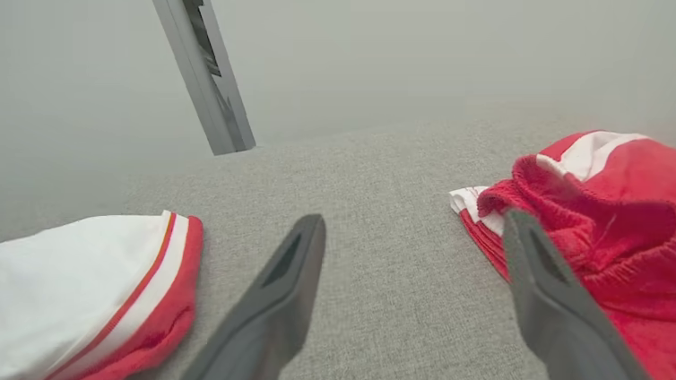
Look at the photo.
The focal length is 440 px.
**Question:** For this image, determine the depth of point column 155, row 202.
**Answer:** approximately 38.0 cm

**Question:** Which one is closer to the lens, point column 273, row 188 or point column 376, row 228, in this image?
**Answer:** point column 376, row 228

**Question:** For this image, is the camera closer to point column 114, row 227 or not, when compared with point column 22, row 306?
**Answer:** nope

**Question:** what is distance of point column 437, row 224 to the camera
**Answer:** approximately 28.5 cm

